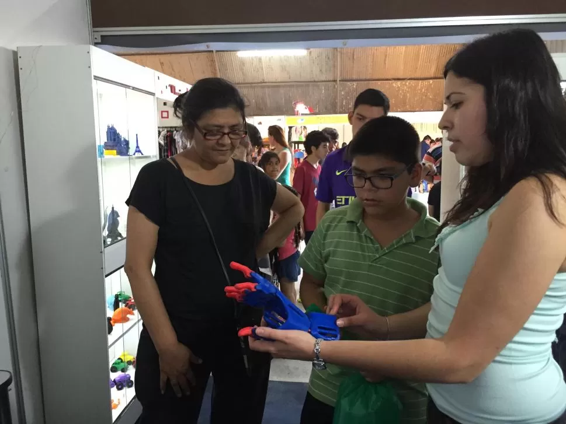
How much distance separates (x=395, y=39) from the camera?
88.3 inches

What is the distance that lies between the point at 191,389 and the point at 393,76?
22.5 feet

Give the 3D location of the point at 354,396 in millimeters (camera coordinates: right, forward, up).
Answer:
(172, 1011, -443)

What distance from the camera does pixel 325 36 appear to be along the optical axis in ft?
7.29

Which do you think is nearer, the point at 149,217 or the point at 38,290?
the point at 149,217

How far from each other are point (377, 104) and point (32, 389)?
7.13ft

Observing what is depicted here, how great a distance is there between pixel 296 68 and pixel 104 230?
569 cm

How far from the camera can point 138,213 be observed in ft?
3.94

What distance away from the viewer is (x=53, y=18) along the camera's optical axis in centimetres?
199

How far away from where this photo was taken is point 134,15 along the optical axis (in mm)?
2223

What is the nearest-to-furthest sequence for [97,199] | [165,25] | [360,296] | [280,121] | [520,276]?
[520,276]
[360,296]
[97,199]
[165,25]
[280,121]

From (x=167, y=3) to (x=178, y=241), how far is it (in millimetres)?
1541

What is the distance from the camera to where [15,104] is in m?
1.80

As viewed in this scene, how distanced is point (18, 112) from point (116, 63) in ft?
1.57

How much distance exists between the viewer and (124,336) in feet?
7.79

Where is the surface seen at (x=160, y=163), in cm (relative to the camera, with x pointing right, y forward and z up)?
(-37, 126, 15)

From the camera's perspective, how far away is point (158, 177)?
1.23m

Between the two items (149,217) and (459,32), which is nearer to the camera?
(149,217)

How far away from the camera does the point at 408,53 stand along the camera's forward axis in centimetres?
679

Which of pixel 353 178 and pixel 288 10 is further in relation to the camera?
pixel 288 10

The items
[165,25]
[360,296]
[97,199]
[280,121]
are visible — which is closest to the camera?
[360,296]

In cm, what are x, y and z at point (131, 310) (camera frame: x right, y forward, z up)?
(-88, 244, -57)

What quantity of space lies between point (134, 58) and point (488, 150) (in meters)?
6.04
